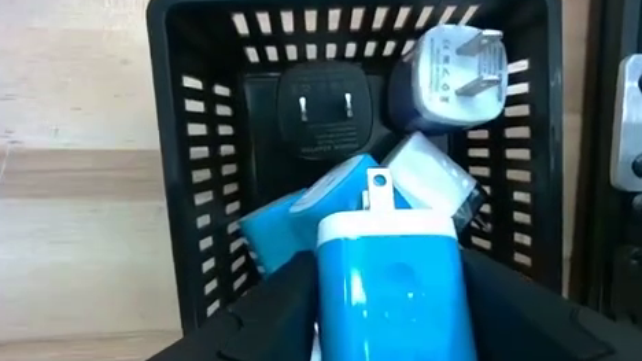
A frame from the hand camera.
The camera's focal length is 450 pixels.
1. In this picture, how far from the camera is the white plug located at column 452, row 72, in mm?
roughly 139 mm
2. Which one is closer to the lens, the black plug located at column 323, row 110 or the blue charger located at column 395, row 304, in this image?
the blue charger
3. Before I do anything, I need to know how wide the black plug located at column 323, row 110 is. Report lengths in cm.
roughly 3.3 cm
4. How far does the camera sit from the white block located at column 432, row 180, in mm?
roughly 151 mm
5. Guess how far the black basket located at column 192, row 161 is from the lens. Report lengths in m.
roughly 0.132 m
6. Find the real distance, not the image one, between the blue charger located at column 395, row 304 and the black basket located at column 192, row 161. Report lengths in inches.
roughly 3.0 in
